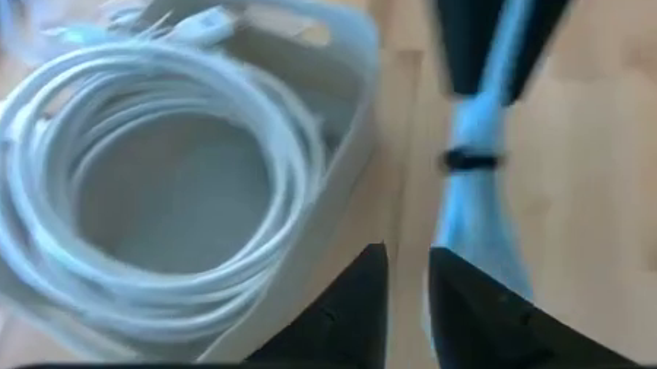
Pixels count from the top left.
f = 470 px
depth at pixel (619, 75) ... 0.29 m.
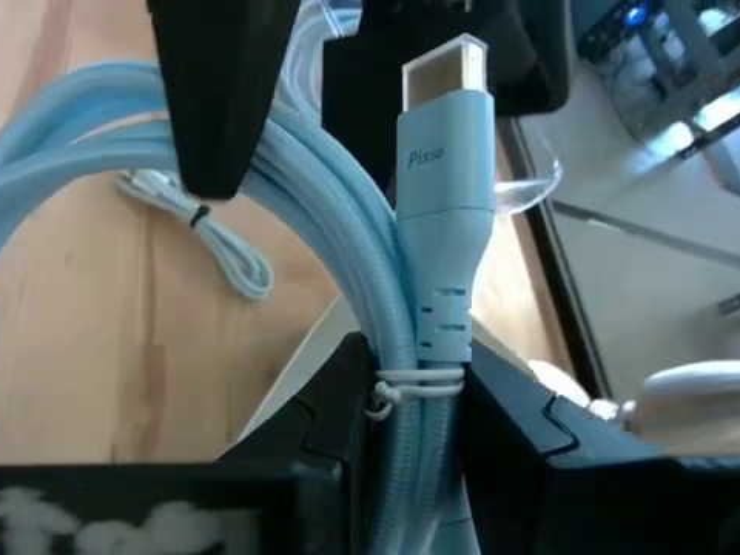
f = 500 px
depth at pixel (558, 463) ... 0.06 m.
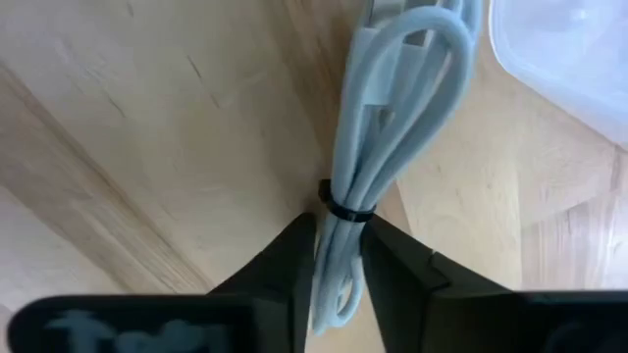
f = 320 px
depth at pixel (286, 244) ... 0.08 m.
